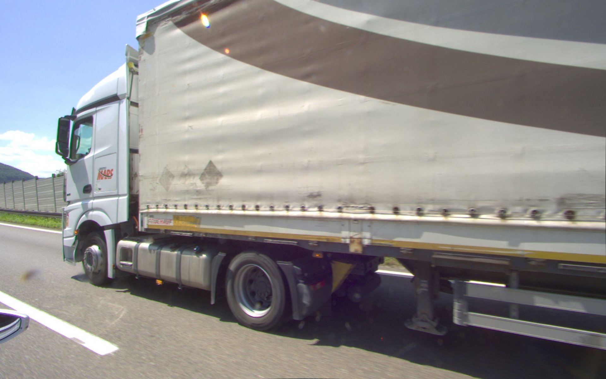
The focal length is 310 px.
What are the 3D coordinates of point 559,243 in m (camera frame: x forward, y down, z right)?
(2.17, 0.32, 1.79)

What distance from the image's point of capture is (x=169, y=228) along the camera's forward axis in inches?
166

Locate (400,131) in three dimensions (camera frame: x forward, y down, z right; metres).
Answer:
(2.72, -0.54, 0.85)

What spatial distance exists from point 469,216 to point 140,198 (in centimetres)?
440

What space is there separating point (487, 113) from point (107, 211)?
5.50 m

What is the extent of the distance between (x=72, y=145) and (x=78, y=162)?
11.6 inches

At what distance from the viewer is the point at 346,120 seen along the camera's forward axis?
116 inches

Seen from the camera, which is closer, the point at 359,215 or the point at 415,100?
the point at 415,100

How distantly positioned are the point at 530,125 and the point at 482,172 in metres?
0.44

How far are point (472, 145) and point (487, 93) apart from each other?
15.5 inches

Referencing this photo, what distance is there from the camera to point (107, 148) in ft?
17.1

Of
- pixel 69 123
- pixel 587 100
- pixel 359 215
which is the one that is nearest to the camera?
pixel 587 100

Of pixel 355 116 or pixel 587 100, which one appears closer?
pixel 587 100

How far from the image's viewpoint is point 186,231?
405 cm

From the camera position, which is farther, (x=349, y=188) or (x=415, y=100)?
(x=349, y=188)

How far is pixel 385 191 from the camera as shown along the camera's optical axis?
277cm

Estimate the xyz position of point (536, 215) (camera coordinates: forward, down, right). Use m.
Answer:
(2.24, 0.14, 1.69)

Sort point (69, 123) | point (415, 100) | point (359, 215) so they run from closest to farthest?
point (415, 100), point (359, 215), point (69, 123)

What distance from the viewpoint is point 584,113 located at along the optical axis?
2.10m

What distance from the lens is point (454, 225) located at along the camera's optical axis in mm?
2463

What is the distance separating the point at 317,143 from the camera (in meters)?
3.10

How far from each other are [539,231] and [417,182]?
2.97 feet

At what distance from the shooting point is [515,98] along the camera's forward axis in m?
2.29
